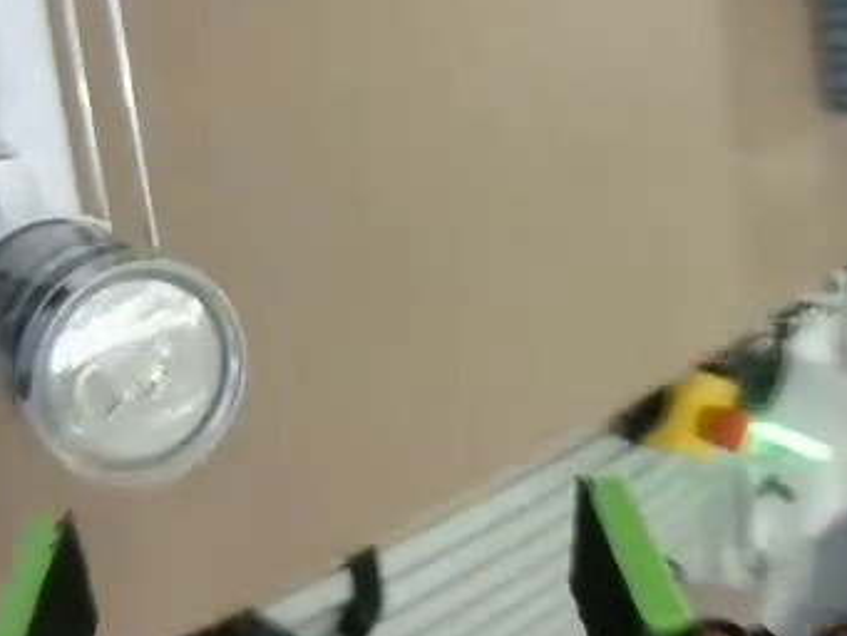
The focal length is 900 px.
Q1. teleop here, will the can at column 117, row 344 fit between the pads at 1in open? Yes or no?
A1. No.

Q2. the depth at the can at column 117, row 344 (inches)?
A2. Approximately 8.1in.

